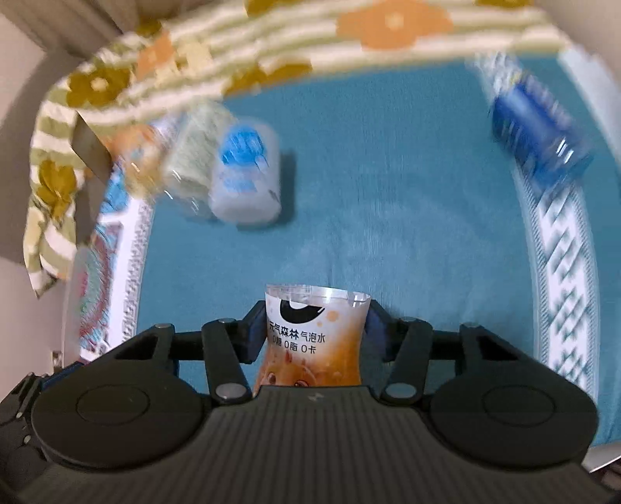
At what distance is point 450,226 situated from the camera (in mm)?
214

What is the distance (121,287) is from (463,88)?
462mm

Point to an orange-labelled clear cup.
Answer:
(314,337)

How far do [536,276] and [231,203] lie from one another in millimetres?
252

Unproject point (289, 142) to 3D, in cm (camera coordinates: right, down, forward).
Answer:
(-2.5, -9.9, 28.5)

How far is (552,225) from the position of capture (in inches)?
7.24

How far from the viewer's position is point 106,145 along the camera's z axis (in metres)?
0.797

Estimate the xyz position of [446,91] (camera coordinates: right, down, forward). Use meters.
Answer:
(0.138, -0.154, 0.250)

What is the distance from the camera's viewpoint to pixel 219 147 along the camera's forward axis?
234 mm

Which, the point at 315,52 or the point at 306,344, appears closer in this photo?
the point at 306,344

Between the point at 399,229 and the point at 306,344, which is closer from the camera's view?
the point at 306,344

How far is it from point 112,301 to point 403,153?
380 mm

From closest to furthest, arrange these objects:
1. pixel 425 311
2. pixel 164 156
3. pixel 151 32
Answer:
pixel 425 311
pixel 164 156
pixel 151 32

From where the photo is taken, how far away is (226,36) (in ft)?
2.449

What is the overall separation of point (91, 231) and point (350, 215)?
2.498 ft

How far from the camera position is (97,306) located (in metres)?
0.305

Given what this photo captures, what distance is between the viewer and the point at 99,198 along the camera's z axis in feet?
2.210

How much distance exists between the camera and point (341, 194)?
9.87 inches
